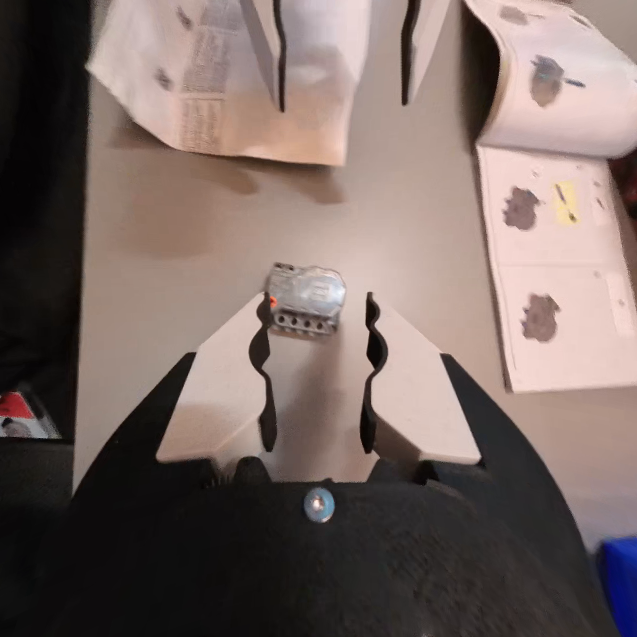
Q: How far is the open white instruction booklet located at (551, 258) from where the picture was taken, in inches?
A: 8.5 inches.
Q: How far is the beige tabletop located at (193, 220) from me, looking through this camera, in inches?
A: 7.1 inches.
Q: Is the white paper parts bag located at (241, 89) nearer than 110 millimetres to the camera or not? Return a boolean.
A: False
